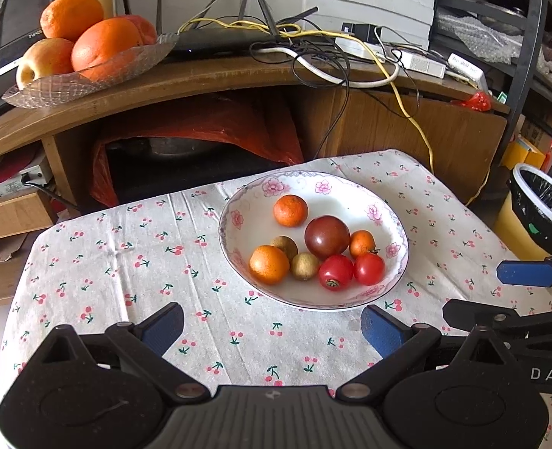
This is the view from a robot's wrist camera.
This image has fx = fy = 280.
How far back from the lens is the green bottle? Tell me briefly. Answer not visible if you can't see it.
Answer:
not visible
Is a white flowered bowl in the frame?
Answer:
Yes
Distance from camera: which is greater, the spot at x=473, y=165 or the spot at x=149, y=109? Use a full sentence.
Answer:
Between the spot at x=473, y=165 and the spot at x=149, y=109, the object deeper in the scene is the spot at x=473, y=165.
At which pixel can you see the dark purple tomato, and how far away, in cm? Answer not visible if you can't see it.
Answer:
x=326, y=237, 24.6 cm
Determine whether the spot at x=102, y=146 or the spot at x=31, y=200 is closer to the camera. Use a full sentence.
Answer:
Of the two, the spot at x=102, y=146 and the spot at x=31, y=200, the one nearest the camera is the spot at x=31, y=200.
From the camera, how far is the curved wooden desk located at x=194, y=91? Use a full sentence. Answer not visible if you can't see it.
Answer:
Along the camera's viewing axis, the curved wooden desk located at x=194, y=91 is 29.1 cm out.
